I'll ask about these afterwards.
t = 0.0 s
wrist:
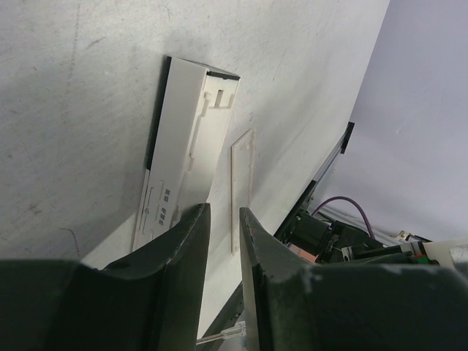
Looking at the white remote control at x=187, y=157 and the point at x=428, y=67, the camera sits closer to the white remote control at x=187, y=157.
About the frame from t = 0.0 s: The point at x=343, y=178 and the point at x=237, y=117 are 664mm apart.
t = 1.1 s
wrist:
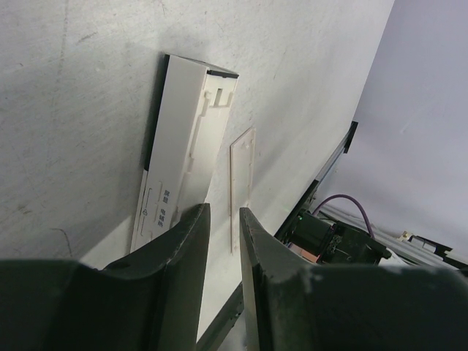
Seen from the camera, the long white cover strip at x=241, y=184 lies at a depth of 242mm.
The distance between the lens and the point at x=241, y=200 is 259mm.
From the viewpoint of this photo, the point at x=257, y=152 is 245mm away.
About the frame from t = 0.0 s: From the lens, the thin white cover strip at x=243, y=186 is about 252mm away.
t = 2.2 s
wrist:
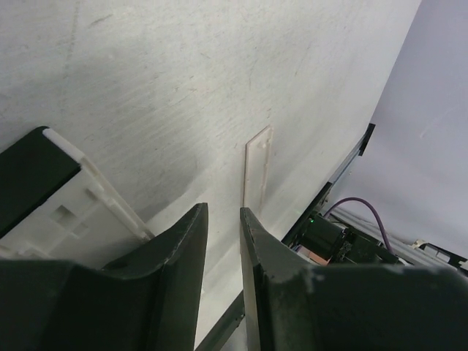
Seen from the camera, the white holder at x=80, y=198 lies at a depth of 75mm.
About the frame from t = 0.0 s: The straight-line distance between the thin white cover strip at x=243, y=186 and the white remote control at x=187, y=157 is 133mm.
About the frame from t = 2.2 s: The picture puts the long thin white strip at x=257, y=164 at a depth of 218mm.
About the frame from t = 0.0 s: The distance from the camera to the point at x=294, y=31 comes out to 209mm.
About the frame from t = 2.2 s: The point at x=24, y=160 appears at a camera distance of 72mm.
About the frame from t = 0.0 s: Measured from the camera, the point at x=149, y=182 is 137mm away.
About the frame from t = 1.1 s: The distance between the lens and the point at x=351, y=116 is 583mm.
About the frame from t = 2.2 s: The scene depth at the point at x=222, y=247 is 247mm.
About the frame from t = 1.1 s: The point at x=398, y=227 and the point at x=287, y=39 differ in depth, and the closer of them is the point at x=287, y=39.
